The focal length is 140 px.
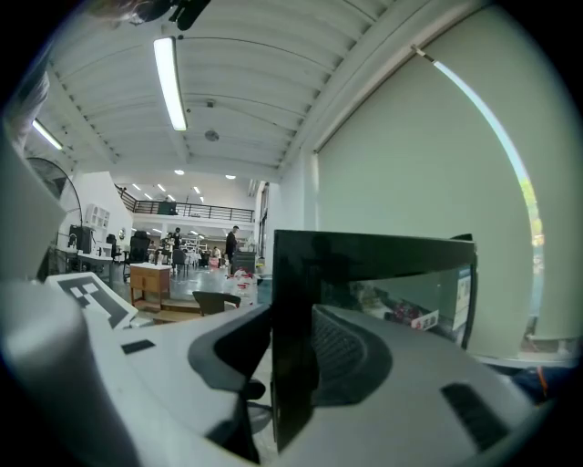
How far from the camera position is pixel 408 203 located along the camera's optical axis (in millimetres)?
717

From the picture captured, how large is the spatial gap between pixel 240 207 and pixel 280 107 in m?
4.814

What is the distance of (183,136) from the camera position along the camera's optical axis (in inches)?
63.84

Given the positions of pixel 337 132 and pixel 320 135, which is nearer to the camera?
pixel 337 132

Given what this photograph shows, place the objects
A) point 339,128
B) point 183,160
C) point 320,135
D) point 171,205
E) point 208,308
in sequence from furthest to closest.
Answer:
1. point 171,205
2. point 183,160
3. point 320,135
4. point 339,128
5. point 208,308

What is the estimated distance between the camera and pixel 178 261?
318.8cm

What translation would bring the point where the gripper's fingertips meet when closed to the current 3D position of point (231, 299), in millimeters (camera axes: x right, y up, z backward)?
(-606, -605, -1149)

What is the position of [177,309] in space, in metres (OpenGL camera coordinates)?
(-1.799, -1.170, -1.616)

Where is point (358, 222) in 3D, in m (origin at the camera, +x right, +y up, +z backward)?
(0.577, 0.111, -1.127)

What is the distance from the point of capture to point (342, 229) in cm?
131.0

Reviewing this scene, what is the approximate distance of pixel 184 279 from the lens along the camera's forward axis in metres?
2.998

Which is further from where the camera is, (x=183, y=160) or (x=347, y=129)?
(x=183, y=160)

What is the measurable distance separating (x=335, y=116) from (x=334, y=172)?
0.694 m

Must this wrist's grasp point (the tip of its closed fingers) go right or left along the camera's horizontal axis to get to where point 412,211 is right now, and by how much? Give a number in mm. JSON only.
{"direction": "right", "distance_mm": 758}

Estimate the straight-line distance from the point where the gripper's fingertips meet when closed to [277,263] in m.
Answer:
0.031

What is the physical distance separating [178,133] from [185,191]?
450.5 cm

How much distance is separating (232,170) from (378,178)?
2.546m

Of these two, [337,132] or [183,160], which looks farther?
[183,160]

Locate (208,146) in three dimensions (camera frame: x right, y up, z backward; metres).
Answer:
(-1.491, 1.569, -1.967)

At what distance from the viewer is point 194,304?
1.847m

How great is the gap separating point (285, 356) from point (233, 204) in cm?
624.1

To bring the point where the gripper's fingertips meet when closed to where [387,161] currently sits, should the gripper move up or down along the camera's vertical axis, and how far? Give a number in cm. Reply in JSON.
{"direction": "up", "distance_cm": 60.6}

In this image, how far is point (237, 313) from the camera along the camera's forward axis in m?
0.083

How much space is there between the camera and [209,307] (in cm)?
115.1

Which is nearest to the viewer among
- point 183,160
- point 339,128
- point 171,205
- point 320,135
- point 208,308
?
point 208,308

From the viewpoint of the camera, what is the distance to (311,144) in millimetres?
1773

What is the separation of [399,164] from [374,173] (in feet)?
0.731
